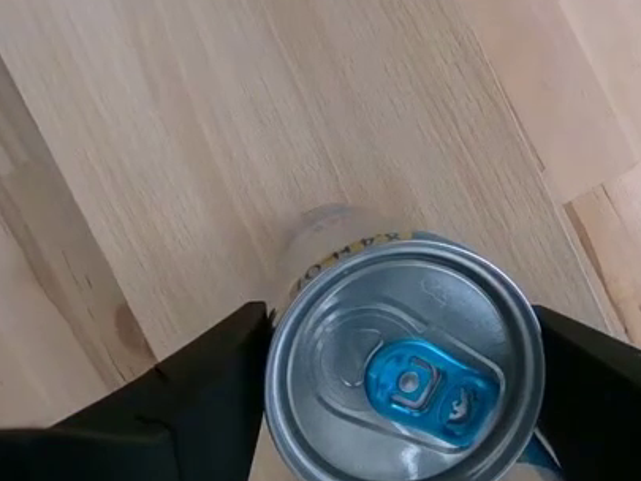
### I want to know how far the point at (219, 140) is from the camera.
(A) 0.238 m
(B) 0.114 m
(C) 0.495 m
A

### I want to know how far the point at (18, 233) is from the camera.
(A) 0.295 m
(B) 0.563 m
A

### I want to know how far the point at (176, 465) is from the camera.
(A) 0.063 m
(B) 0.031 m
A

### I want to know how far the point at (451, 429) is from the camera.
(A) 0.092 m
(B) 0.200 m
A

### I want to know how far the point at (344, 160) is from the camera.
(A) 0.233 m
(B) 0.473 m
A

